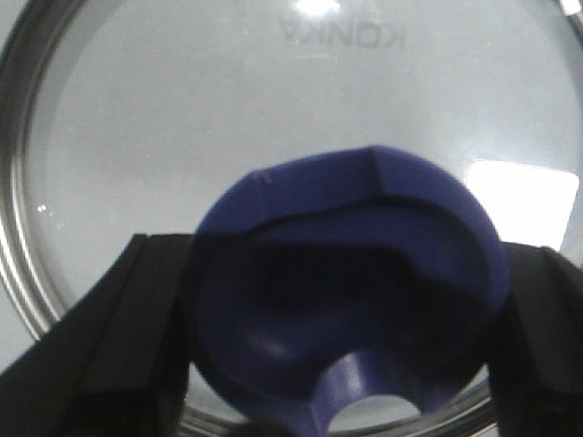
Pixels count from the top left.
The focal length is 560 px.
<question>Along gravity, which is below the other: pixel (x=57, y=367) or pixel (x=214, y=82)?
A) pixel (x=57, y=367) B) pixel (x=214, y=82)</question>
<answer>B</answer>
